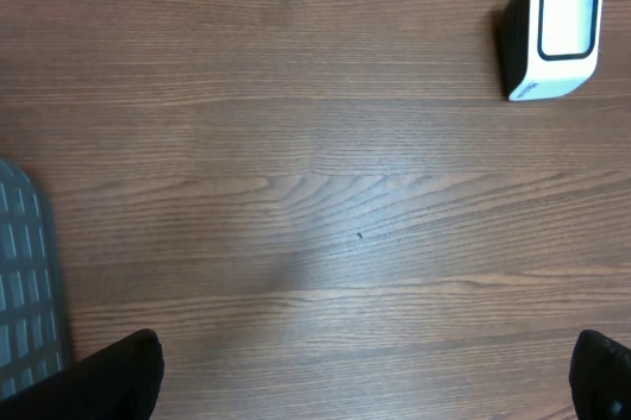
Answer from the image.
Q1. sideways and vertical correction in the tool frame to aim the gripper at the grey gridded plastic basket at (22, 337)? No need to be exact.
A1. Left by 249 mm and down by 133 mm.

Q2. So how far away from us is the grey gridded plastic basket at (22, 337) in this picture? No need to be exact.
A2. 283 mm.

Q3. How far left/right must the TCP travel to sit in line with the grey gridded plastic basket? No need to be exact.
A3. Left by 249 mm.

